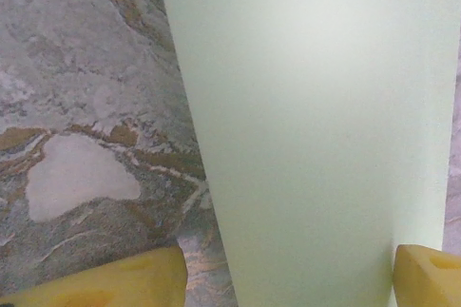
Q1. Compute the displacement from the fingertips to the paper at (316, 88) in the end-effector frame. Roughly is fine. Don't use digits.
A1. right zero inches / up two inches / forward zero inches

